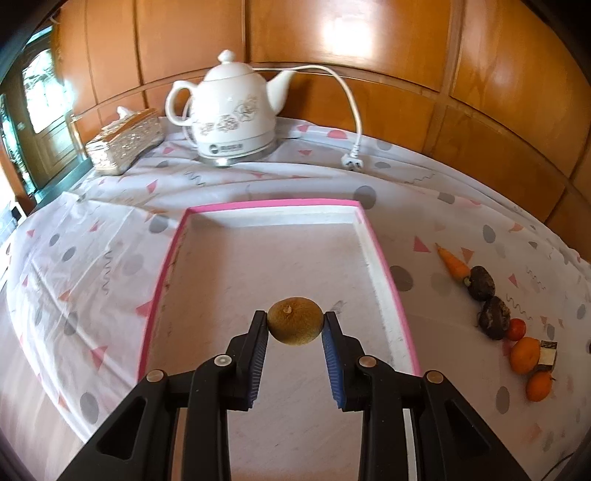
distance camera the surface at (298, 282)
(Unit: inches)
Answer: 8.0 inches
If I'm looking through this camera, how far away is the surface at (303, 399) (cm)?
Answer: 13.9 centimeters
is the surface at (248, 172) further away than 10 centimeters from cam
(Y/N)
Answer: Y
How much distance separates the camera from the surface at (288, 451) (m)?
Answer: 0.113 meters
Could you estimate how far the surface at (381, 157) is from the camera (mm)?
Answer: 375 millimeters
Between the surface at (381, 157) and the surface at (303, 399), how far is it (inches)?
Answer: 16.0 inches
